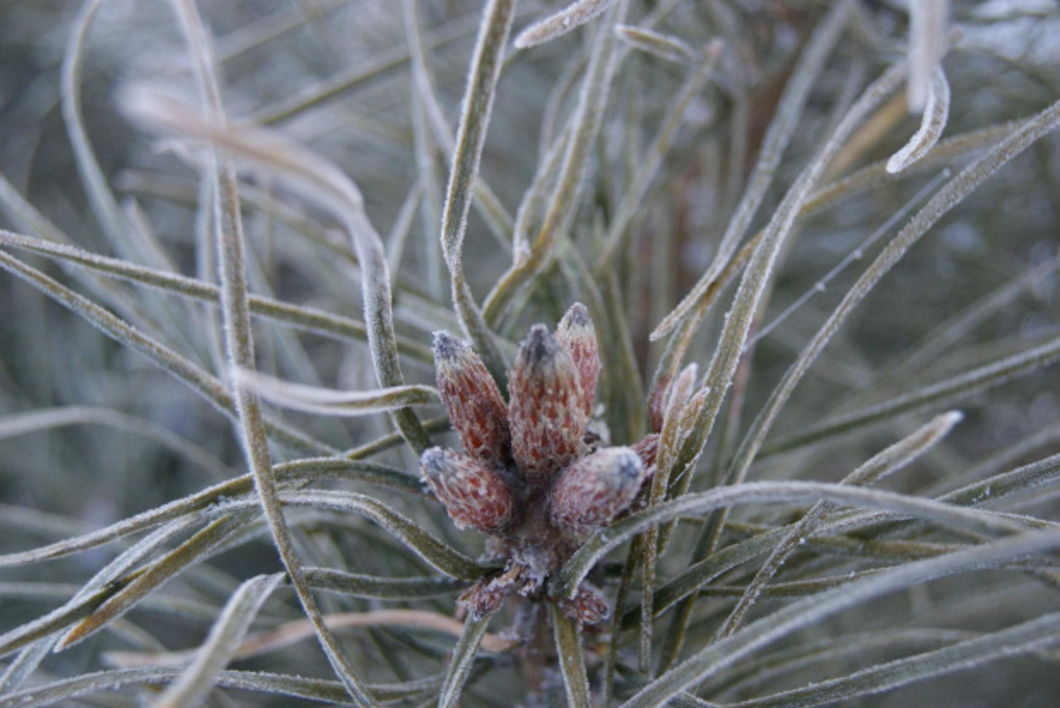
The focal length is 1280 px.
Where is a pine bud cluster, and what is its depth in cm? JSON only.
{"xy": [530, 459], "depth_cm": 11.6}
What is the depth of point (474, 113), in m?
0.10
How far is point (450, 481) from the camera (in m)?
0.11
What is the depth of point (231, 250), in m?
0.10
